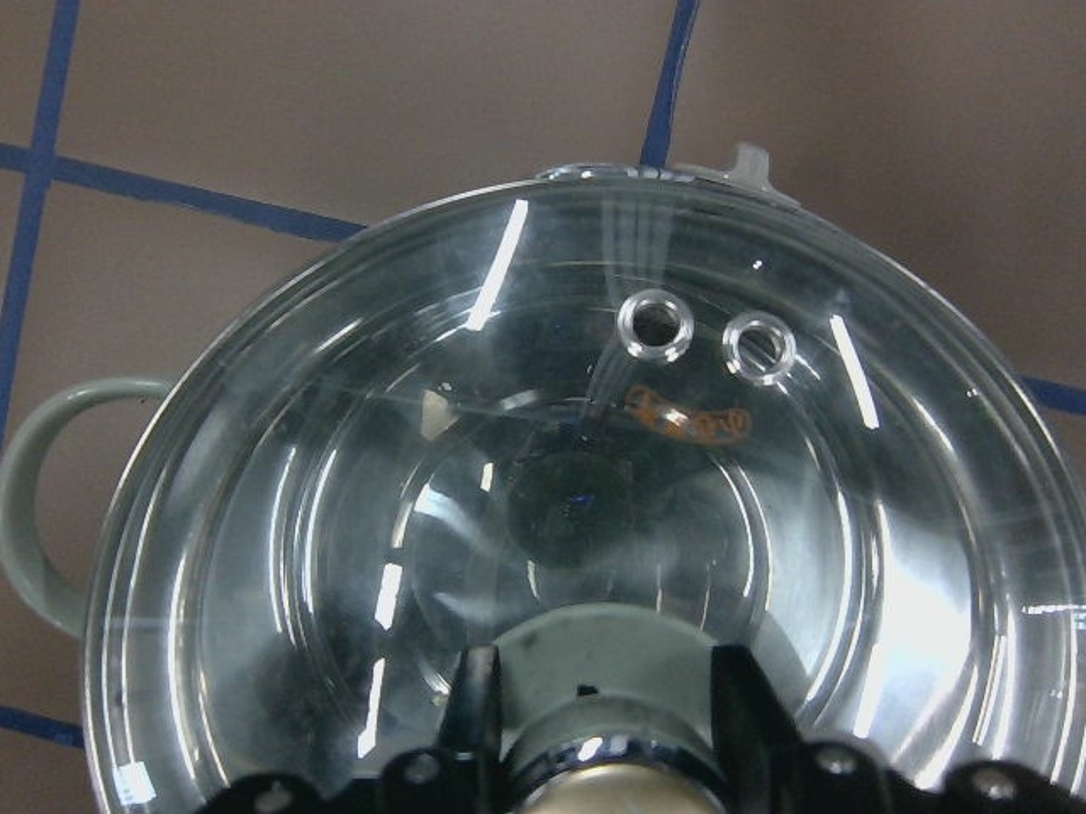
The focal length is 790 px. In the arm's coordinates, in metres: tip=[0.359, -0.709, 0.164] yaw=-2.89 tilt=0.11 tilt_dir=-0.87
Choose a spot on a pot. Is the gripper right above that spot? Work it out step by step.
Pot: at (635, 389)
Spot straight below the gripper: (604, 690)
Gap right in the picture ≈ 0.012 m
Gap up in the picture ≈ 0.061 m
Picture right, in the arm's axes = (cos(yaw), sin(yaw)) = (cos(-2.89), sin(-2.89)) = (-0.969, -0.249)
Picture up, in the arm's axes = (-sin(yaw), cos(yaw)) = (0.249, -0.969)
Move = gap right * picture right + gap up * picture up = 0.012 * (-0.969, -0.249) + 0.061 * (0.249, -0.969) = (0.004, -0.062) m
Target = tip + move = (0.359, -0.709) + (0.004, -0.062) = (0.363, -0.771) m
Distance to move = sqrt(0.004^2 + (-0.062)^2) = 0.062 m
Lined up (within 0.02 m)? 0.062 >= 0.02, so no
